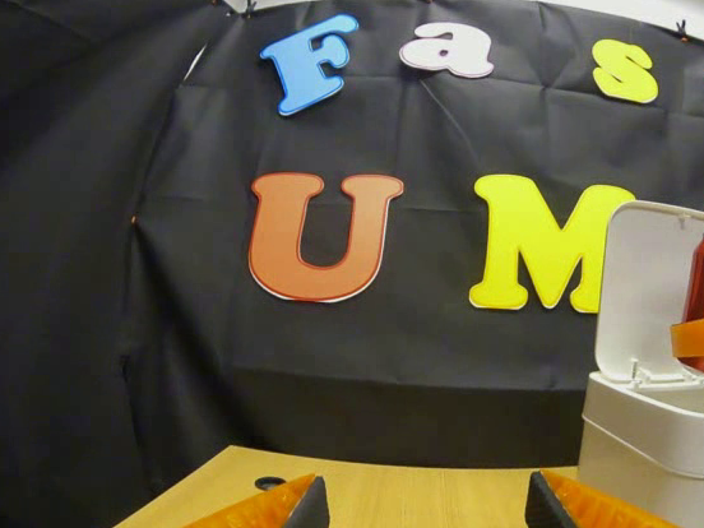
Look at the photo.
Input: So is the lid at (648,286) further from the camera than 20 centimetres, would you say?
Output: yes
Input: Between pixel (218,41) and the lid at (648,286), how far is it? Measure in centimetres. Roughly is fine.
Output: 116
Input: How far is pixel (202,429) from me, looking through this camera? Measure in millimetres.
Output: 735
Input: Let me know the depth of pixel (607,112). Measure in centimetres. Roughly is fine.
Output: 75
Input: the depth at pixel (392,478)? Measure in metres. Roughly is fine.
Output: 0.57
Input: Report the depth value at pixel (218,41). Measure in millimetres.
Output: 925
